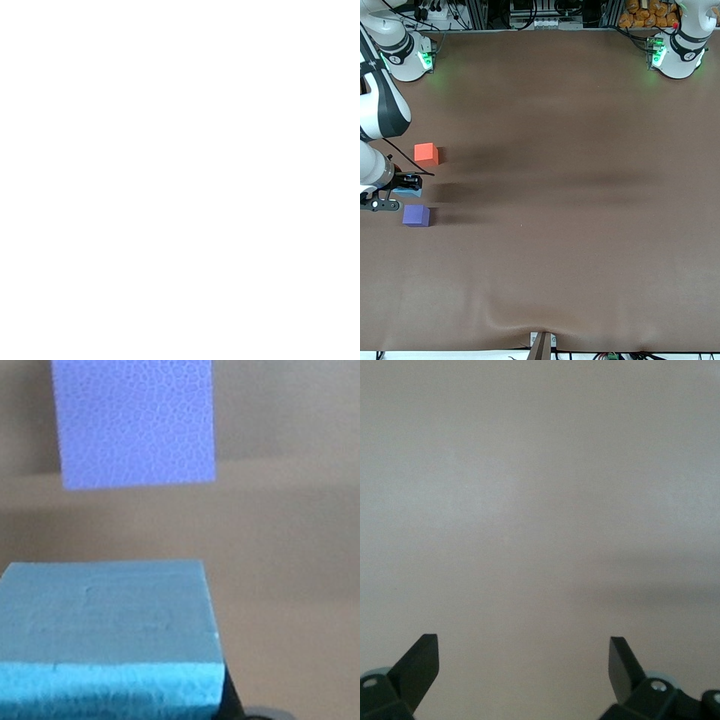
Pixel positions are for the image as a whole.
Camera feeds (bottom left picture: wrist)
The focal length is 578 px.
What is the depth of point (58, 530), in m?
0.283
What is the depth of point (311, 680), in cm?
30.4
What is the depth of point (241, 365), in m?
0.265
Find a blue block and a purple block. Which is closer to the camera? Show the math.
Blue block: at (88, 684), depth ≈ 12.3 cm
Purple block: at (136, 409), depth ≈ 20.8 cm
Comparison: 12.3 < 20.8
Closer: blue block
